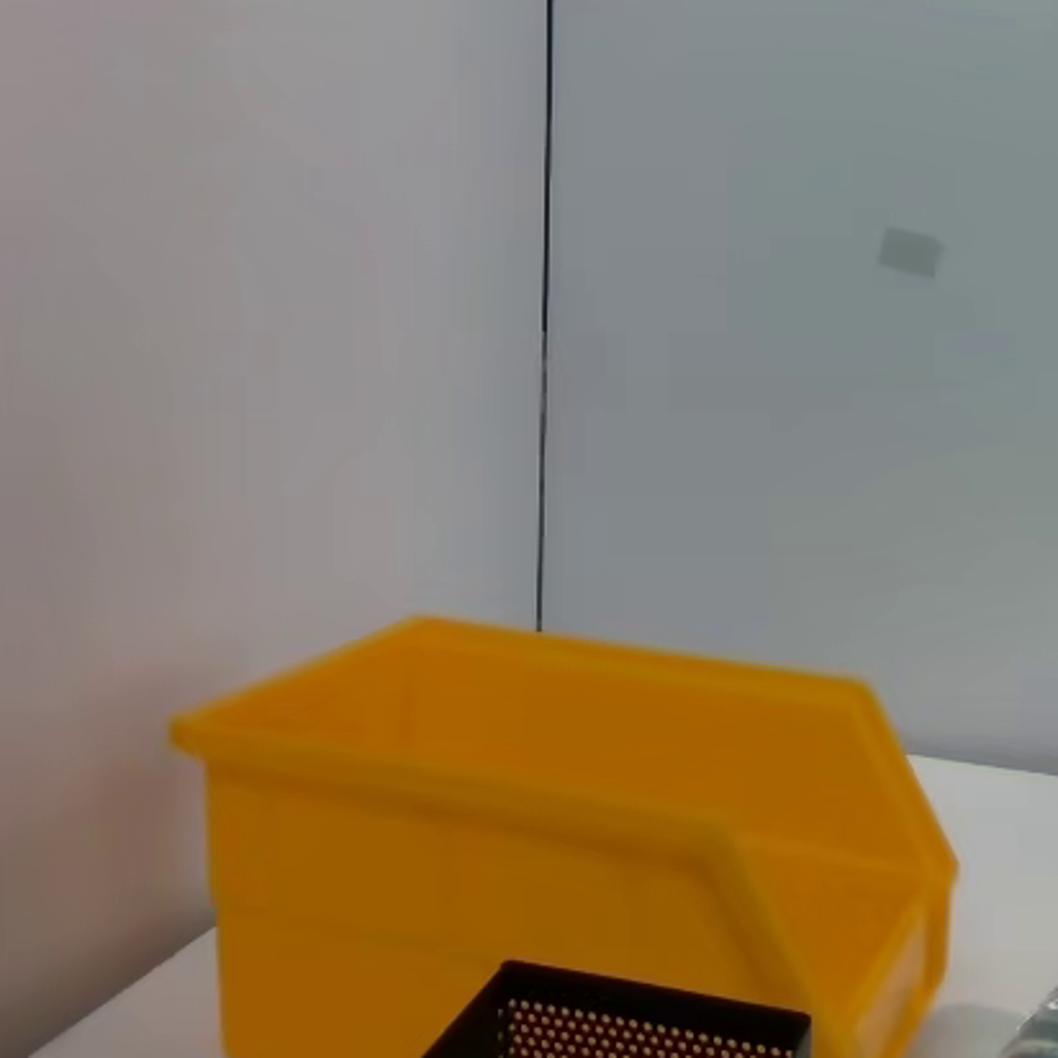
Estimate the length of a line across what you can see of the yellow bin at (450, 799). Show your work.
Real size ≈ 23.7 cm
Edge pixels: (211, 846), (946, 846)
Size in pixels = 946 − 211 = 735 px
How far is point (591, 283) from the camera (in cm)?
84.7
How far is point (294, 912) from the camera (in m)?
0.478
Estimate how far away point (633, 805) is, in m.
0.422
